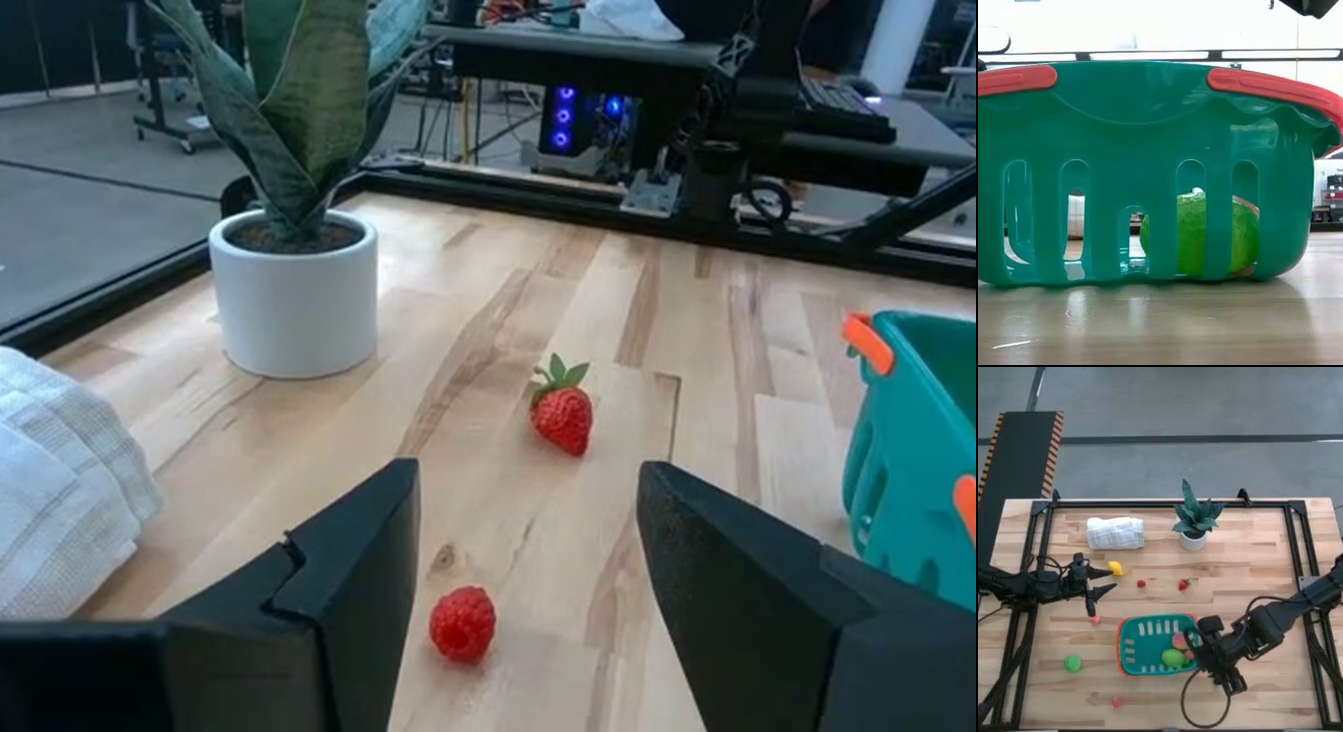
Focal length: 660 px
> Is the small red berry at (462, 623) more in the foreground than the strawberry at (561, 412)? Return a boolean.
True
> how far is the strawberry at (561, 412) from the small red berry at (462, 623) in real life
About 154 mm, straight-line.
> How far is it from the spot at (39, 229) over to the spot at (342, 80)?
I'd say 3146 mm.
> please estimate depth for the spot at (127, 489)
It's roughly 279 mm from the lens.
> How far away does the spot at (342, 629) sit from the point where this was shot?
Somewhere near 64 mm.
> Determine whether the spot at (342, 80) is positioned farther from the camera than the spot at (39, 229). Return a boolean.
False
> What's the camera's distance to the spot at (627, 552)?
Close to 319 mm.
